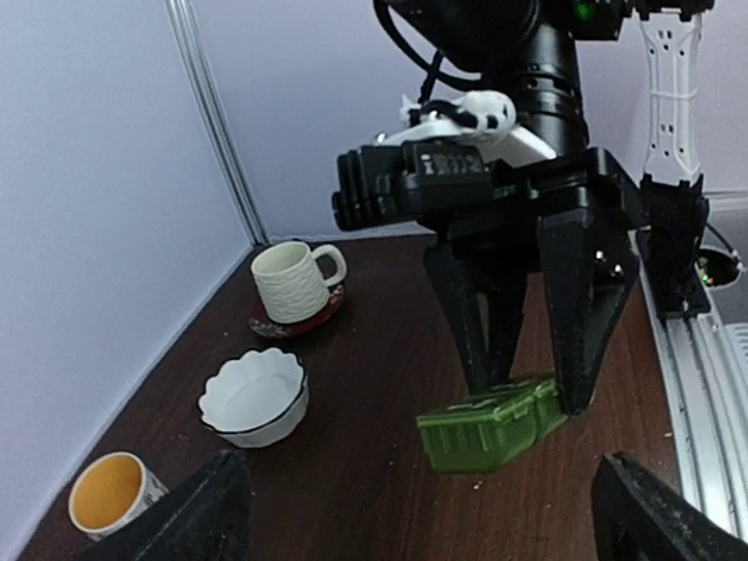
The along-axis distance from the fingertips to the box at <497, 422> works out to 4.5 centimeters.
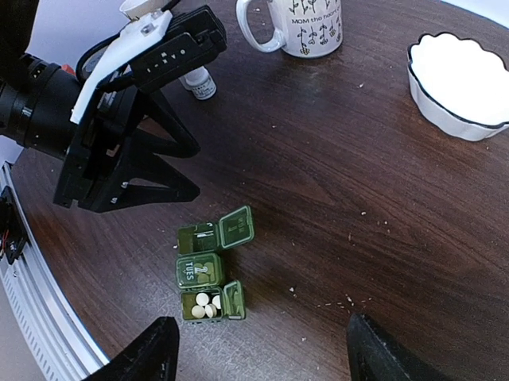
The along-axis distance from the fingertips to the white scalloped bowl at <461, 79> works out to 20.7 centimeters.
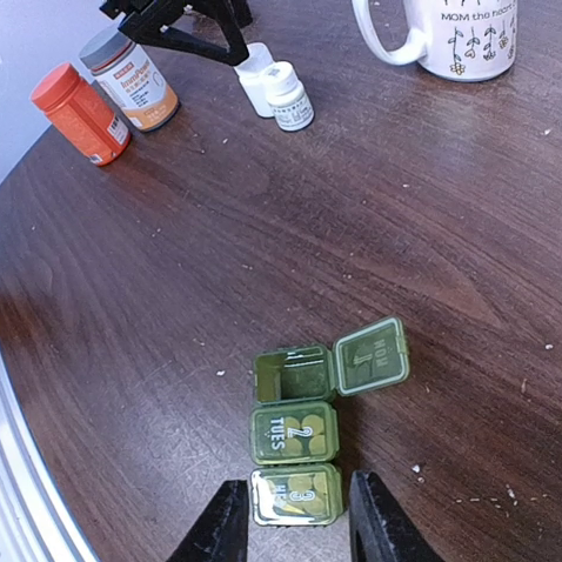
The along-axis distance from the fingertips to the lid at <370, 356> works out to 8.2 centimeters.
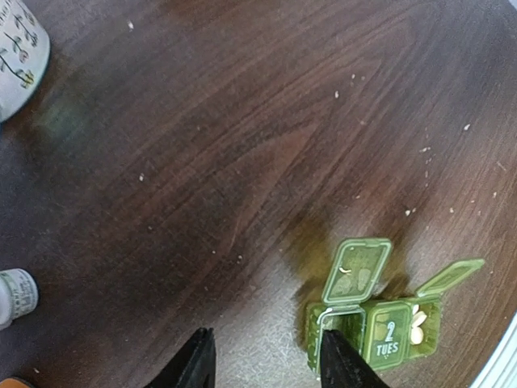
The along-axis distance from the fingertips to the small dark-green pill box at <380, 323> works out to 2.8 centimeters.
